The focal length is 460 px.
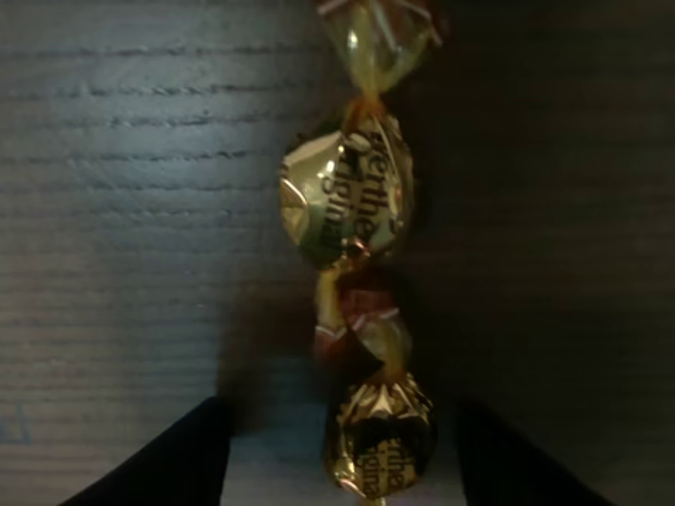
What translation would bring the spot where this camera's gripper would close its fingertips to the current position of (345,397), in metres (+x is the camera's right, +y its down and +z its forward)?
(-0.001, -0.005, -0.015)

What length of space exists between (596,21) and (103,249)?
0.095 meters

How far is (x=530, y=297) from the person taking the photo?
0.088 m

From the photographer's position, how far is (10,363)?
97 mm

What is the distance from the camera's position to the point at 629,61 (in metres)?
0.075

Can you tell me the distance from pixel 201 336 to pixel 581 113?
8.2 centimetres

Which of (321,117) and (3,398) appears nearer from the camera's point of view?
(321,117)

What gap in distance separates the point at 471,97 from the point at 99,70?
63 mm

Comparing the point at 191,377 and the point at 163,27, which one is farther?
the point at 191,377

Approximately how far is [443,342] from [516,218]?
28 mm

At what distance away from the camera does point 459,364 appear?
9.3 centimetres

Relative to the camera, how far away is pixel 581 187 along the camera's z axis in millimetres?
81

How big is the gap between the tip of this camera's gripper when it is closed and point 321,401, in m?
0.007

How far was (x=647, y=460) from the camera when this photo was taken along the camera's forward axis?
0.323ft

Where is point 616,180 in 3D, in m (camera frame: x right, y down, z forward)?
(0.050, -0.013, 0.081)

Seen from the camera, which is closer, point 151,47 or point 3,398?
point 151,47

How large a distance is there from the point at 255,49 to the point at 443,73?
3.1cm

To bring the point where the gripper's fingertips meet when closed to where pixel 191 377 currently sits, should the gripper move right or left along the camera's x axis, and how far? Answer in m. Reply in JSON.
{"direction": "left", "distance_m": 0.033}

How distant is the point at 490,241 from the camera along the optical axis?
3.34 inches

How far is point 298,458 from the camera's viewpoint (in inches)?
3.99

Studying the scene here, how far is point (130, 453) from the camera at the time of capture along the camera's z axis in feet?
0.337

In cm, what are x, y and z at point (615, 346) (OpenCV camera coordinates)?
(5.6, 1.9, 9.0)

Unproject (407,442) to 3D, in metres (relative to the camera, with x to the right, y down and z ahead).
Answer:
(0.012, 0.034, 0.081)

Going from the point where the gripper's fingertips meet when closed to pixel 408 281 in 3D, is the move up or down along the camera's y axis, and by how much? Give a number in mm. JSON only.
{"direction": "up", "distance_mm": 26}

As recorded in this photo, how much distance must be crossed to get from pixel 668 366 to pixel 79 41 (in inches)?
4.94
